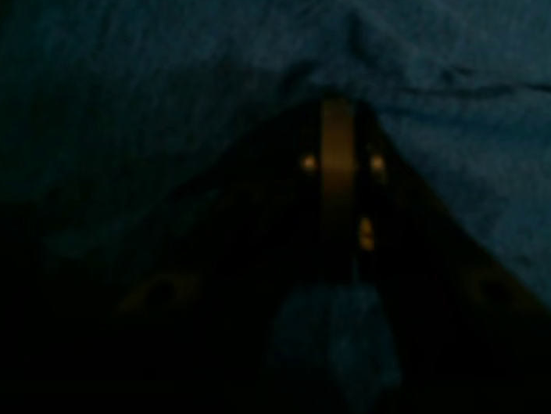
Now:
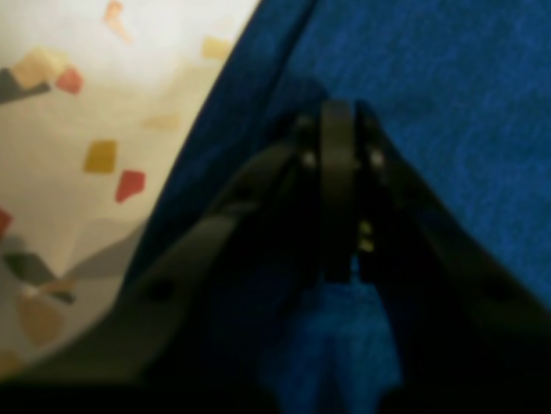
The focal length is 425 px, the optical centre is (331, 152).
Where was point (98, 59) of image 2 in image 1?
out of view
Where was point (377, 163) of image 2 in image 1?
on the gripper
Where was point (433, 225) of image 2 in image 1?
on the gripper
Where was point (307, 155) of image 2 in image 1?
on the gripper
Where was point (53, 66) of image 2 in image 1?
out of view
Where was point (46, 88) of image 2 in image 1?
out of view
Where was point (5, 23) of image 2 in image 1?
out of view
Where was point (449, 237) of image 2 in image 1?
on the gripper
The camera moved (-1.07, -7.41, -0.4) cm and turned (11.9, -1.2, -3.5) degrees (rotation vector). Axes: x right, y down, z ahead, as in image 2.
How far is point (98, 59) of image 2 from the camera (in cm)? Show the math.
In image 1: out of view, so can't triangulate
Depth by eye ~ 10.6 cm
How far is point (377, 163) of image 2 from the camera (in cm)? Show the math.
In image 1: it moves with the camera, so can't triangulate
Depth by eye ~ 9.4 cm
